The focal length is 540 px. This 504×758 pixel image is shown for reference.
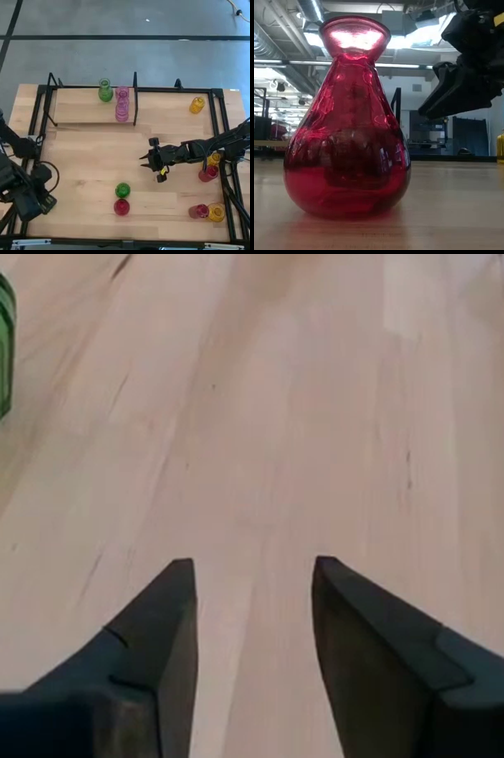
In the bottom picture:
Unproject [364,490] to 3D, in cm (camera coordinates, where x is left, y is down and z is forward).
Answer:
(-5.0, -0.7, 24.9)

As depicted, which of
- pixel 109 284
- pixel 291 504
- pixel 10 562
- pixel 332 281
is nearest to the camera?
pixel 10 562

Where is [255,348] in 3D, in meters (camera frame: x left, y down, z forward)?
(-0.001, -0.077, 0.267)

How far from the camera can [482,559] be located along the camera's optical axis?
0.256 meters

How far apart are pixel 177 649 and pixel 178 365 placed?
0.192 meters

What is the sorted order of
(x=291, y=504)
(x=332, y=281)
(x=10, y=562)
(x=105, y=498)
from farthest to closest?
(x=332, y=281)
(x=291, y=504)
(x=105, y=498)
(x=10, y=562)

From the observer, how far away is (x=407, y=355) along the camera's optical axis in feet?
1.025

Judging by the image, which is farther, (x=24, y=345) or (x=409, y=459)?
(x=409, y=459)

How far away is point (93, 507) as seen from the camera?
193 mm

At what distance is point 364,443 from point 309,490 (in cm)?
4.6

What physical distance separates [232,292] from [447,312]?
0.150 metres

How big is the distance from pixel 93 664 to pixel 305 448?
194 mm

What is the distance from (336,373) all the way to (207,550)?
0.426 feet

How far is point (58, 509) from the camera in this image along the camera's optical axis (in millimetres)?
187

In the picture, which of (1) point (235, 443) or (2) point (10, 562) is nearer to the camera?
(2) point (10, 562)

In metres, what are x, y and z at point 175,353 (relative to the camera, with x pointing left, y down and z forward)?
(0.035, -0.070, 0.246)

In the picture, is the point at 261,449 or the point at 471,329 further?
the point at 471,329

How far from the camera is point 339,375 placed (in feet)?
0.925

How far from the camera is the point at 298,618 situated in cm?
20.5

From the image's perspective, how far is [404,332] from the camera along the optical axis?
0.322m

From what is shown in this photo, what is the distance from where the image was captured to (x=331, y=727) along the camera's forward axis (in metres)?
0.189

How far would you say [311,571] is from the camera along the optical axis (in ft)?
0.711

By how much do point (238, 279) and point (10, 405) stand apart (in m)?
0.150
